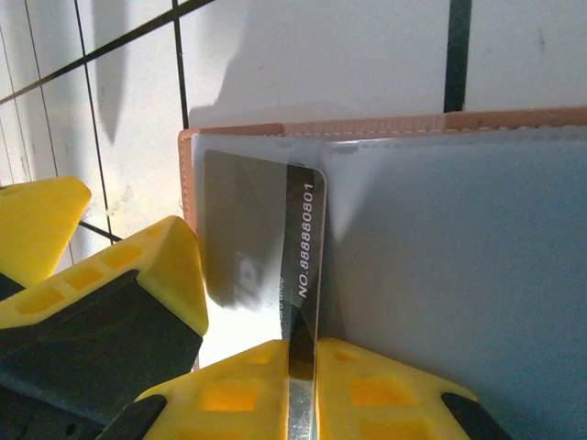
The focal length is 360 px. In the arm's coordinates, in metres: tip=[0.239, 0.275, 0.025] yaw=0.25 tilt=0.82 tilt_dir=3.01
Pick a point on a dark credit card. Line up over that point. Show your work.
Dark credit card: pixel (304, 230)
Spot straight below the gripper: (307, 354)
Gap right in the picture ≈ -0.001 m
Gap up in the picture ≈ 0.032 m
Picture right, in the arm's axes = (cos(yaw), sin(yaw)) = (cos(0.25), sin(0.25)) = (0.969, 0.247)
Picture up, in the arm's axes = (-sin(yaw), cos(yaw)) = (-0.247, 0.969)
Move = gap right × picture right + gap up × picture up = -0.001 × (0.969, 0.247) + 0.032 × (-0.247, 0.969) = (-0.009, 0.031) m
New position = tip + move = (0.239, 0.275) + (-0.009, 0.031) = (0.230, 0.306) m
Length of the move = √((-0.009)² + 0.031²) = 0.032 m
Lined up before moving (within 0.02 m)? 0.032 ≥ 0.02, so no
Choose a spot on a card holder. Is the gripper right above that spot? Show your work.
Card holder: pixel (385, 124)
Spot straight below the gripper: (307, 354)
Gap right in the picture ≈ 0.017 m
Gap up in the picture ≈ 0.058 m
Picture right, in the arm's axes = (cos(yaw), sin(yaw)) = (cos(0.25), sin(0.25)) = (0.969, 0.247)
Picture up, in the arm's axes = (-sin(yaw), cos(yaw)) = (-0.247, 0.969)
Move = gap right × picture right + gap up × picture up = 0.017 × (0.969, 0.247) + 0.058 × (-0.247, 0.969) = (0.002, 0.060) m
New position = tip + move = (0.239, 0.275) + (0.002, 0.060) = (0.241, 0.335) m
Length of the move = √(0.002² + 0.060²) = 0.060 m
Lined up (within 0.02 m)? 0.060 ≥ 0.02, so no
